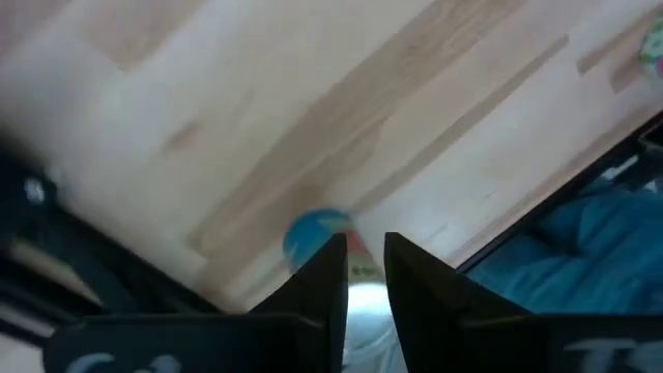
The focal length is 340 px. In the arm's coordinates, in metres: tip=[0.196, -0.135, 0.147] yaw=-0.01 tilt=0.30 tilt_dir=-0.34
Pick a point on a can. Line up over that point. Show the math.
Can: pixel (371, 288)
Going straight down, the gripper lands at: (289, 127)
Error right in the picture ≈ 0.027 m
Error up in the picture ≈ -0.072 m
Picture right, in the arm's axes = (cos(yaw), sin(yaw)) = (cos(-0.01), sin(-0.01)) = (1.000, -0.010)
Picture up, in the arm's axes = (-sin(yaw), cos(yaw)) = (0.010, 1.000)
Move = error right × picture right + error up × picture up = 0.027 × (1.000, -0.010) + (-0.072) × (0.010, 1.000) = (0.026, -0.072) m
Target = tip + move = (0.196, -0.135) + (0.026, -0.072) = (0.222, -0.207) m
Distance to move = √(0.026² + (-0.072)²) = 0.077 m
Lined up before moving (within 0.02 m)? 0.077 ≥ 0.02, so no
